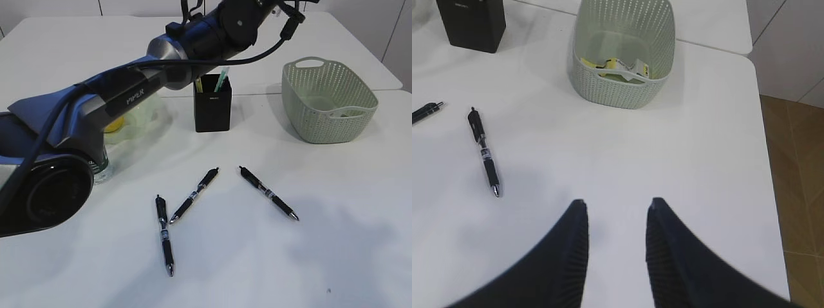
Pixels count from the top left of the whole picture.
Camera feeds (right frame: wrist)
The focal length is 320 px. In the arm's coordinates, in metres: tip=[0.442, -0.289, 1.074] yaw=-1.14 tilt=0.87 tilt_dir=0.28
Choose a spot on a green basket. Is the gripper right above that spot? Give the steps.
Green basket: pixel (621, 89)
Where the gripper would land: (570, 263)
Gap right in the image ≈ 0.062 m
Gap up in the image ≈ 0.235 m
Image right, in the arm's axes = (cos(yaw), sin(yaw)) = (cos(-1.14), sin(-1.14)) = (0.418, -0.909)
Image up, in the arm's axes = (-sin(yaw), cos(yaw)) = (0.909, 0.418)
Move = gap right × image right + gap up × image up = 0.062 × (0.418, -0.909) + 0.235 × (0.909, 0.418) = (0.240, 0.042) m
Target = tip + move = (0.442, -0.289) + (0.240, 0.042) = (0.682, -0.247) m
Distance to move = √(0.240² + 0.042²) = 0.244 m
Lined up (within 0.02 m)? 0.244 ≥ 0.02, so no
